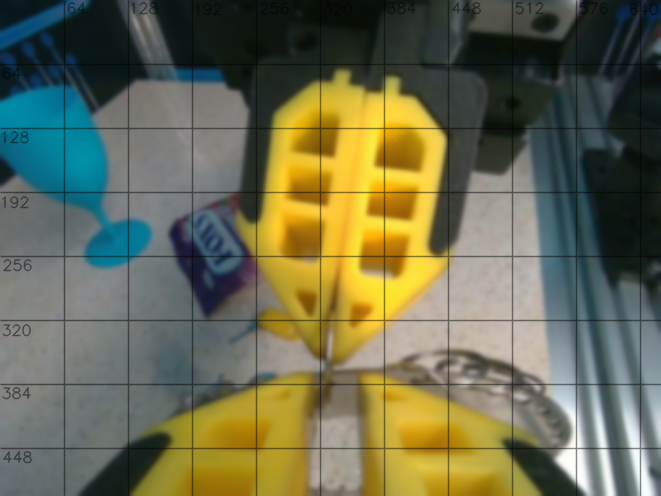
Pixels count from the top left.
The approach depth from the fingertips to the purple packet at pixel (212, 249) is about 0.288 meters.
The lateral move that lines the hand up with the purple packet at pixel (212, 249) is 0.125 meters to the left.
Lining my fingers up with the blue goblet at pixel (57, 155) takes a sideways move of 0.237 meters to the left.
